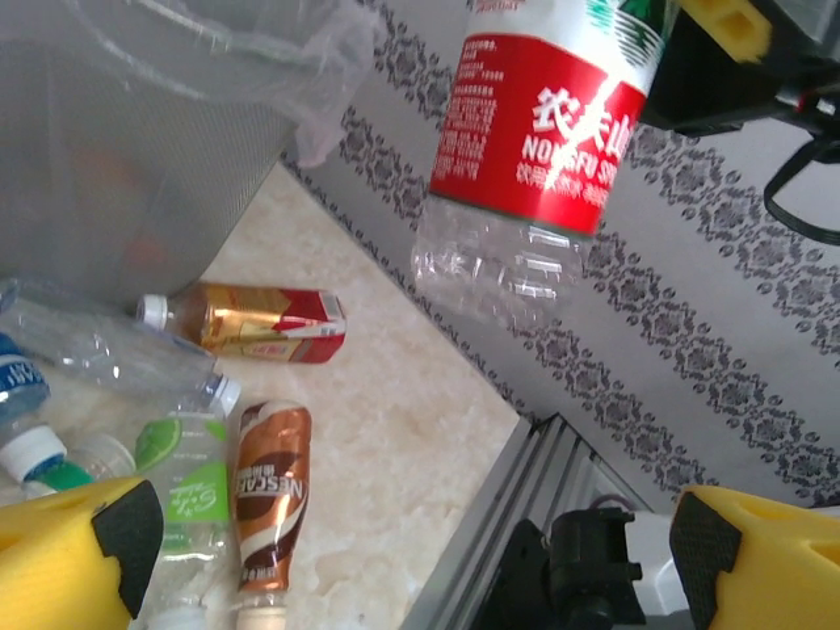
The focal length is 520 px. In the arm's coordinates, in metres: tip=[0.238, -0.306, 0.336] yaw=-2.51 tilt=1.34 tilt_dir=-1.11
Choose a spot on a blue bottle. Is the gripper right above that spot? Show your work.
Blue bottle: pixel (33, 449)
Spot straight below the gripper: below the image
Gap right in the image ≈ -0.086 m
Gap up in the image ≈ 0.128 m
Image right, in the arm's axes = (cos(yaw), sin(yaw)) = (cos(-2.51), sin(-2.51)) = (-0.807, -0.590)
Image up, in the arm's axes = (-sin(yaw), cos(yaw)) = (0.590, -0.807)
Move = gap right · image right + gap up · image up = -0.086 · (-0.807, -0.590) + 0.128 · (0.590, -0.807) = (0.145, -0.053) m
New position = tip + move = (0.238, -0.306) + (0.145, -0.053) = (0.383, -0.359) m
Length of the move = √(0.145² + (-0.053)²) = 0.154 m
Lined up (within 0.02 m)? 0.154 ≥ 0.02, so no
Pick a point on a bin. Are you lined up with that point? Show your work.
Bin: pixel (150, 112)
Spot straight below the gripper: below the image
Gap right in the image ≈ -0.113 m
Gap up in the image ≈ 0.249 m
Image right, in the arm's axes = (cos(yaw), sin(yaw)) = (cos(-2.51), sin(-2.51)) = (-0.807, -0.590)
Image up, in the arm's axes = (-sin(yaw), cos(yaw)) = (0.590, -0.807)
Move = gap right · image right + gap up · image up = -0.113 · (-0.807, -0.590) + 0.249 · (0.590, -0.807) = (0.238, -0.134) m
New position = tip + move = (0.238, -0.306) + (0.238, -0.134) = (0.476, -0.440) m
Length of the move = √(0.238² + (-0.134)²) = 0.273 m
Lined up (within 0.02 m)? 0.273 ≥ 0.02, so no
